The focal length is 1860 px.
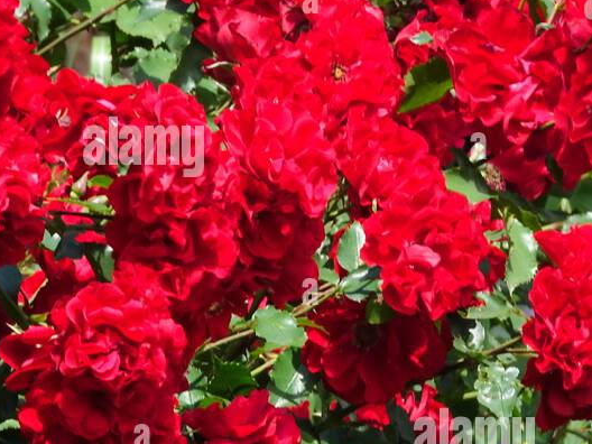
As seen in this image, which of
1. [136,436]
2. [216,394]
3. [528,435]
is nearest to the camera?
[136,436]

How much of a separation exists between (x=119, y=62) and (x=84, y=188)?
1.77 feet

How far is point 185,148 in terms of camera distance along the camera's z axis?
78.0 inches

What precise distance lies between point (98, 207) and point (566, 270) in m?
0.59

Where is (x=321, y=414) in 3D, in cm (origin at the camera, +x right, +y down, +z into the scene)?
(3, 26, 249)

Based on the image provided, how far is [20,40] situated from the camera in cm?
205

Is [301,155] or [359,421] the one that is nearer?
[301,155]

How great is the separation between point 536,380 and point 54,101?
0.73 metres

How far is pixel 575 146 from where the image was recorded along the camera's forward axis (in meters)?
2.48

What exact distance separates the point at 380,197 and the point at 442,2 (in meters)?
0.51

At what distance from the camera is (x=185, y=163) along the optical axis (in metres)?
1.97

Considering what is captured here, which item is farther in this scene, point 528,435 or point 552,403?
point 528,435

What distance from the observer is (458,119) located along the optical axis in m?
2.48

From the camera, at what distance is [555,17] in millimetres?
2502

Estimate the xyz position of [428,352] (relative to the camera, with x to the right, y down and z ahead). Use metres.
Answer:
(0.16, 0.15, 2.22)

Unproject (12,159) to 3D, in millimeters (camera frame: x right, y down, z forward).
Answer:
(-297, -65, 1938)

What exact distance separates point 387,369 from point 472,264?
19 cm

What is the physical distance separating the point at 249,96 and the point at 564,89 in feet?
1.87

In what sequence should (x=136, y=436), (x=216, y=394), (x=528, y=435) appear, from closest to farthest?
(x=136, y=436) → (x=216, y=394) → (x=528, y=435)

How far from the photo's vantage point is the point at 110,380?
1893 mm

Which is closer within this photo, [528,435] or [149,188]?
[149,188]

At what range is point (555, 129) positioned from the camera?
96.9 inches

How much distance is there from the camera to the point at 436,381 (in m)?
2.71
